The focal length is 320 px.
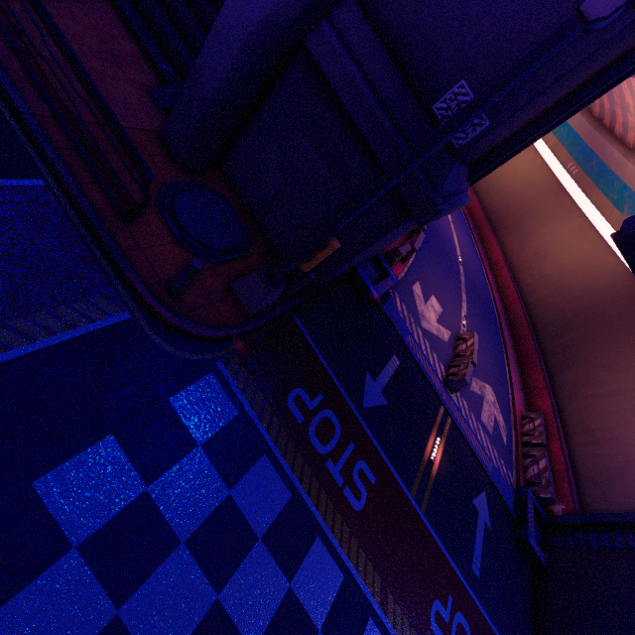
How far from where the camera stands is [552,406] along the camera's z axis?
17.5 m

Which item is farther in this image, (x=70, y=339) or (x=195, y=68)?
(x=195, y=68)

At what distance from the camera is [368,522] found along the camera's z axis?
22.7ft

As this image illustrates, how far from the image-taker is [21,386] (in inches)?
158

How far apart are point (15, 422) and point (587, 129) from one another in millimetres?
37823

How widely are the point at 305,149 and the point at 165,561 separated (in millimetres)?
7634

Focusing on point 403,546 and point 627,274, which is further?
point 627,274

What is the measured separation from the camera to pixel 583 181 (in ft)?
87.6

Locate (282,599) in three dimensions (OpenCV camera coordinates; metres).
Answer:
(-0.56, 4.48, 5.04)

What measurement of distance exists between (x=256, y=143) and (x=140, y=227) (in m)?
3.44

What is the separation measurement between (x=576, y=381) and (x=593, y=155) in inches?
790

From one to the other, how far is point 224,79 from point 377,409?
8290 millimetres

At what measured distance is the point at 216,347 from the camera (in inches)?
243

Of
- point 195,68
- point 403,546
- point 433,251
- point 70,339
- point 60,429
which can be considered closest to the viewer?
point 60,429

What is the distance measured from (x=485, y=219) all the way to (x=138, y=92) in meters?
33.4

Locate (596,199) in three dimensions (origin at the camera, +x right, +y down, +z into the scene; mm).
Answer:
(22212, -9350, 25250)

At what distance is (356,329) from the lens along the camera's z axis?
9812 mm

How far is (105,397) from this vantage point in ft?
15.0

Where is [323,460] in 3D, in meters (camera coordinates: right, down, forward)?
(0.14, 3.06, 6.79)

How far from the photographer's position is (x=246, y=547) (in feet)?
16.4

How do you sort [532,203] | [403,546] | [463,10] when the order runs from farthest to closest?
[532,203]
[403,546]
[463,10]

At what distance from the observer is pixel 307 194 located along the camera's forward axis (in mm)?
7273

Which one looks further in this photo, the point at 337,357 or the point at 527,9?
the point at 337,357
